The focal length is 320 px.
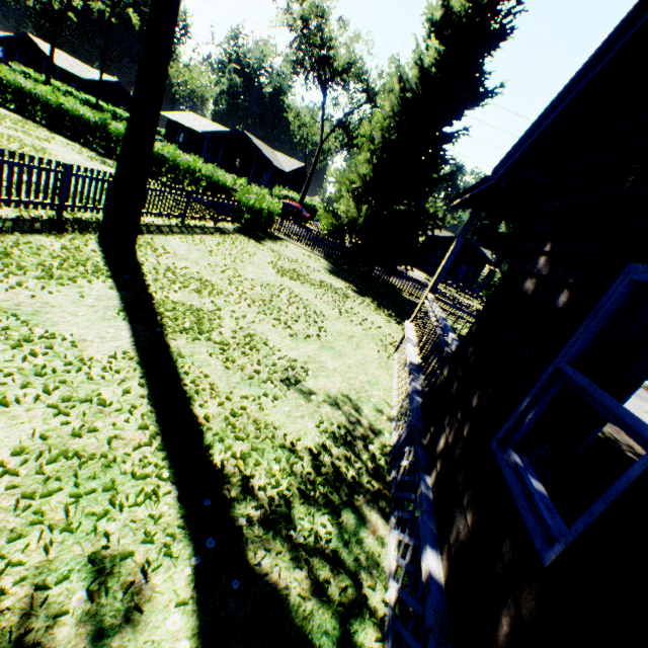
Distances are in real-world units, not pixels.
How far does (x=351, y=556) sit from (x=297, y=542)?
2.04 ft

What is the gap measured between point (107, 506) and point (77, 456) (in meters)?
0.65

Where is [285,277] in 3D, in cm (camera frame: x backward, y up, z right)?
(-1230, 175, -148)

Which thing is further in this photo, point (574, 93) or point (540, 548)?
point (574, 93)

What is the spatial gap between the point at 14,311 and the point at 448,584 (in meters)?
6.10

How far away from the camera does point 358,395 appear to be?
6.58 m

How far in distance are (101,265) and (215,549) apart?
6418 millimetres

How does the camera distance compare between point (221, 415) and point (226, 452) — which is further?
point (221, 415)

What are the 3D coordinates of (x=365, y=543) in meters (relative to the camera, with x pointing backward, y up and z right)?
(-3.63, -2.46, 0.46)

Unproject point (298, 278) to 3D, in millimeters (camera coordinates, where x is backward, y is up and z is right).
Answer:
(-12969, 1803, -1033)

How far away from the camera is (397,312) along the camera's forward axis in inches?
597

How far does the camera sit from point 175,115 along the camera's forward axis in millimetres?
49375

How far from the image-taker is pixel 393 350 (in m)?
9.73

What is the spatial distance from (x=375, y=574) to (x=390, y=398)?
3922mm

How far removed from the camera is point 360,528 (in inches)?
149

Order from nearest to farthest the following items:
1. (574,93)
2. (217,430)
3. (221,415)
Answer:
(574,93)
(217,430)
(221,415)

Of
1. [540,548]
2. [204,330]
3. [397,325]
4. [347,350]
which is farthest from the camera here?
[397,325]

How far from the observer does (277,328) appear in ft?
25.8

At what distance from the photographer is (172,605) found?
97.1 inches

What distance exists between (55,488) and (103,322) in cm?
309

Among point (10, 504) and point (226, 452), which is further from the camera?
point (226, 452)

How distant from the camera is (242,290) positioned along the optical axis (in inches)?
358

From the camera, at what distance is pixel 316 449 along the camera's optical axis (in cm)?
462
